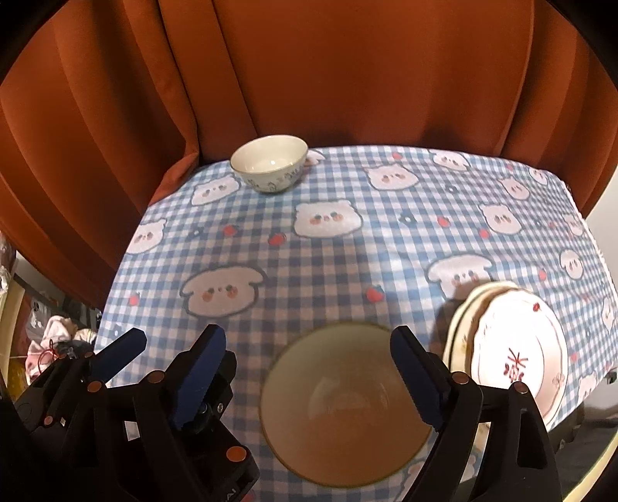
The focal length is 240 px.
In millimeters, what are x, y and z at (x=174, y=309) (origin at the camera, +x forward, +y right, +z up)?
(285, -180, -60)

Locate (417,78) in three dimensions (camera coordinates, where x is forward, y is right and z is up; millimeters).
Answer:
(311, 210, 355)

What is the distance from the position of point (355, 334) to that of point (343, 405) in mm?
59

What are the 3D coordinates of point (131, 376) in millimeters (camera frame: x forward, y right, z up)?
(230, -239, -152)

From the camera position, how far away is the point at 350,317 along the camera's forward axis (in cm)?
26.3

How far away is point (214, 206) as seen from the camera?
0.389 meters

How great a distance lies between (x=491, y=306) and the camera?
0.195 meters

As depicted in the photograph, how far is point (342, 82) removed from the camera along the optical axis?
13.19 inches

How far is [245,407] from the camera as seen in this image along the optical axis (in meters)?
0.214

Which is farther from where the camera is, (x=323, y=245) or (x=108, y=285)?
(x=108, y=285)

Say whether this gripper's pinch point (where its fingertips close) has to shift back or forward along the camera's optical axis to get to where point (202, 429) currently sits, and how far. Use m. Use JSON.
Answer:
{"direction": "back", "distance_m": 0.065}

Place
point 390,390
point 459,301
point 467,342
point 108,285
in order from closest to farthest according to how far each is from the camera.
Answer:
1. point 390,390
2. point 467,342
3. point 459,301
4. point 108,285

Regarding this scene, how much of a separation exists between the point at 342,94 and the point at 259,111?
0.527 ft

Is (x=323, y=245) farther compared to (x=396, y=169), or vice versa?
(x=396, y=169)

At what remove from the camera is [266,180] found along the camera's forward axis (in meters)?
0.329

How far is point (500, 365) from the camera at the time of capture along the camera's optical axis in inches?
7.11

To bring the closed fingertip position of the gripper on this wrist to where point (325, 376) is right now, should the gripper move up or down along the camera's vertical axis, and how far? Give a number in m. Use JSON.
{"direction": "down", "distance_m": 0.050}

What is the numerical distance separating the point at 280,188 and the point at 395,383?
312mm

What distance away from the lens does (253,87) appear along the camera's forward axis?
33.2 centimetres

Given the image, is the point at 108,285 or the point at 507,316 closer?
the point at 507,316

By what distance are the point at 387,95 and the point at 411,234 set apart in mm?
284

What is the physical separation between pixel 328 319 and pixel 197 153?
0.385m

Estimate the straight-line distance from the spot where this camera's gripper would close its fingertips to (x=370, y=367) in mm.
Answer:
76

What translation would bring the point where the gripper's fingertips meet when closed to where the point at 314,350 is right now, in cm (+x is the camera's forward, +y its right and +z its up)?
(4.2, 0.5, -2.8)

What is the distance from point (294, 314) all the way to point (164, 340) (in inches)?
6.96

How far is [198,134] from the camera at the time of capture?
0.386 meters

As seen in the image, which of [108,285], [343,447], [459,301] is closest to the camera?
[343,447]
